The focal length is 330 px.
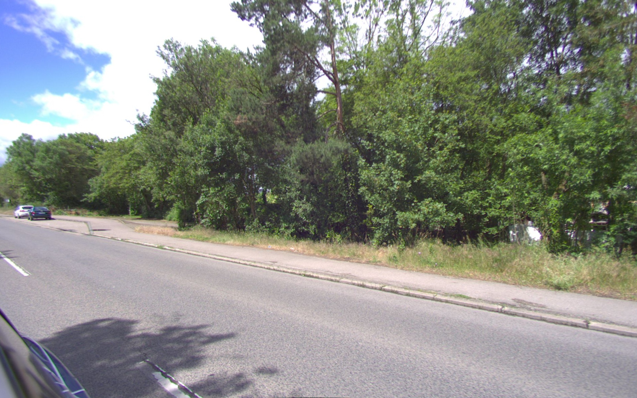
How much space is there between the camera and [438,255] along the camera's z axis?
8140mm

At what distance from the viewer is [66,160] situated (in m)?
50.0

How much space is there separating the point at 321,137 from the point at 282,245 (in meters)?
3.97

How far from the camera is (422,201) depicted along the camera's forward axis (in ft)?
32.4

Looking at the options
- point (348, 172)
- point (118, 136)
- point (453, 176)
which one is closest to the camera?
point (453, 176)

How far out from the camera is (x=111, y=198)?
169ft

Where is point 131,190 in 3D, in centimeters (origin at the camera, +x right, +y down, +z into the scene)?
(-2388, -91, 4335)

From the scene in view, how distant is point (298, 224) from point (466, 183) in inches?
259

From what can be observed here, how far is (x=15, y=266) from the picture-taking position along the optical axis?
7.75 metres

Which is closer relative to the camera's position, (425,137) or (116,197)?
(425,137)

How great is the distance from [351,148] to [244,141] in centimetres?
521

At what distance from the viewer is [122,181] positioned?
39084mm

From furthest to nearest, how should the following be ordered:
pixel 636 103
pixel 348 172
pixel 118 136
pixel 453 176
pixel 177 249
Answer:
pixel 118 136
pixel 348 172
pixel 177 249
pixel 453 176
pixel 636 103

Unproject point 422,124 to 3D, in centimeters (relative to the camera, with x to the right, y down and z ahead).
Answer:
(320, -208, 970)

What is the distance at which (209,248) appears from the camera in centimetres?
1186

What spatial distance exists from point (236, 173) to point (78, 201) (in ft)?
167

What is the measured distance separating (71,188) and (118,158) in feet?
57.6

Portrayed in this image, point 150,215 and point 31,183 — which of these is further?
point 31,183

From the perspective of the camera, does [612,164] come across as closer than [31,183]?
Yes

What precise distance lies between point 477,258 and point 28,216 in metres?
42.5

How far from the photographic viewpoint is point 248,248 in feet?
39.2

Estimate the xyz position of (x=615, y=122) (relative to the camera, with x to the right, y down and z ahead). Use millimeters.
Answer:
(6784, -1645, 7445)

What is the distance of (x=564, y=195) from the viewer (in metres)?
9.00
